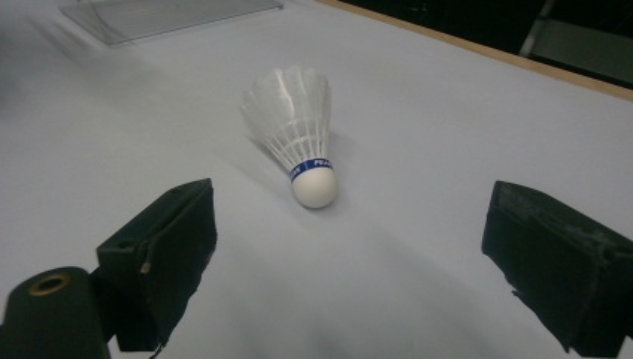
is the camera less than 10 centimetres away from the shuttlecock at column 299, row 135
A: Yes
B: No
B
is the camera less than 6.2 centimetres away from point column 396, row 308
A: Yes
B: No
B
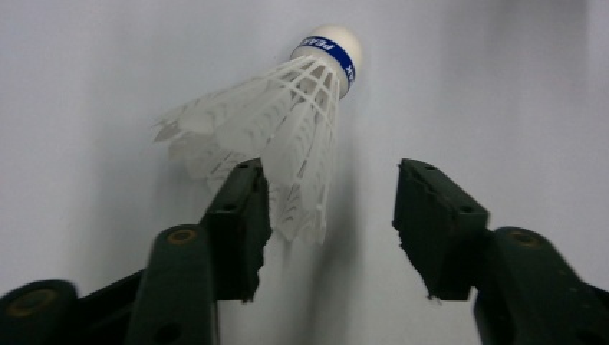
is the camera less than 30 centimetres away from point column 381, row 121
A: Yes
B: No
A
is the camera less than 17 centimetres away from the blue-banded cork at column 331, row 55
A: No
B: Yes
B
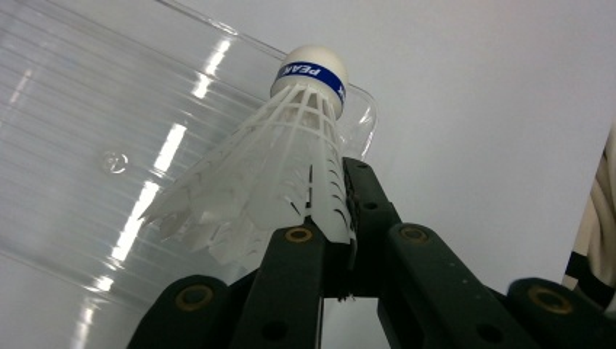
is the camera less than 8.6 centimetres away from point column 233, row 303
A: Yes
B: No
A
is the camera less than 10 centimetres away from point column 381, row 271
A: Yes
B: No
A
